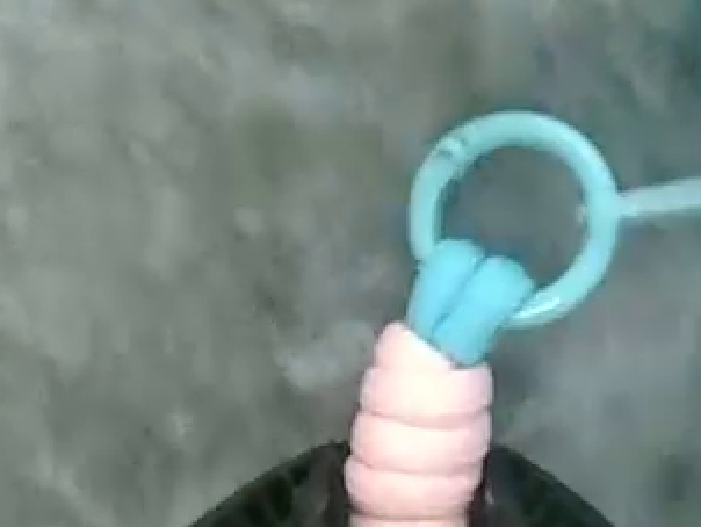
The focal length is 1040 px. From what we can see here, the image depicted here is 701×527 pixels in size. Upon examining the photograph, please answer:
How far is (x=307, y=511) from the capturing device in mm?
119

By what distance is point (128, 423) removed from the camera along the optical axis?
13.5 centimetres

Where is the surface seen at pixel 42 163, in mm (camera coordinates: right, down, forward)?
(-35, -11, 127)

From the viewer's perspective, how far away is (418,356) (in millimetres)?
124

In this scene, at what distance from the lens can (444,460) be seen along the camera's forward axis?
0.403ft

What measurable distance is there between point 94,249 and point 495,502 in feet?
0.184

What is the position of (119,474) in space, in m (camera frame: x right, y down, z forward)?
(-0.029, 0.027, 0.137)

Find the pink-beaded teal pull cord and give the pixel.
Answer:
(414, 502)

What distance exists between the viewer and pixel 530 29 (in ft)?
0.387

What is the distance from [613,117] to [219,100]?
46mm

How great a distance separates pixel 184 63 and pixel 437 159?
0.099 ft

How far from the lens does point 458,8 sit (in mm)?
118

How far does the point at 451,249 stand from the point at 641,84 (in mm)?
29

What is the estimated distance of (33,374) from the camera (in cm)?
13.4

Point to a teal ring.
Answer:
(509,219)

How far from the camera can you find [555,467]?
0.134 m
